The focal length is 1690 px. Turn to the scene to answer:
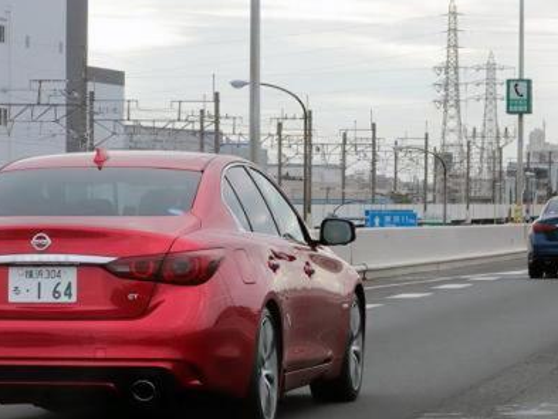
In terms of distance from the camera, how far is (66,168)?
28.6 ft

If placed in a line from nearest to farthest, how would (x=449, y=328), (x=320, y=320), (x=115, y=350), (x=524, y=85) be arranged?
(x=115, y=350) → (x=320, y=320) → (x=449, y=328) → (x=524, y=85)

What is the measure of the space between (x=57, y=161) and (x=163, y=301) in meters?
1.33

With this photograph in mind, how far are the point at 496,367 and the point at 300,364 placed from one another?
12.9ft

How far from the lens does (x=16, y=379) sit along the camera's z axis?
7788 mm

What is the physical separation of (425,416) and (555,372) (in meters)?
2.91

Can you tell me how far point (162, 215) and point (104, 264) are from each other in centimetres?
54

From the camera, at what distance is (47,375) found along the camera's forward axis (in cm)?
774

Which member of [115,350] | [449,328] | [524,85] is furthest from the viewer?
[524,85]

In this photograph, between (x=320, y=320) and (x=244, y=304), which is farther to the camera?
(x=320, y=320)

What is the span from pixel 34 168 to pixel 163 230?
109cm

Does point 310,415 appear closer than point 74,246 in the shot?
No

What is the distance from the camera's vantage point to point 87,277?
7.86 metres

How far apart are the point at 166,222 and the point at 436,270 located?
2726cm

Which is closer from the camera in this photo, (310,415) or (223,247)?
(223,247)

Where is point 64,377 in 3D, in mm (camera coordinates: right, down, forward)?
(-985, 770, 7721)

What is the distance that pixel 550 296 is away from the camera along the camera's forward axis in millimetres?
23502

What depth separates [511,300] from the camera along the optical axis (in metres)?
22.5

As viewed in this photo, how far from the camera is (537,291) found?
2477 cm

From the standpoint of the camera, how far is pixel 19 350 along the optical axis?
7798 mm

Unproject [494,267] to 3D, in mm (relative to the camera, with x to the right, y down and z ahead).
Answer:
(4621, 1248, 36303)

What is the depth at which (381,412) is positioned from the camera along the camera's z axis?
992 centimetres

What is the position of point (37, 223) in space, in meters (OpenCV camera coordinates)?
(-1.14, 0.07, 7.98)
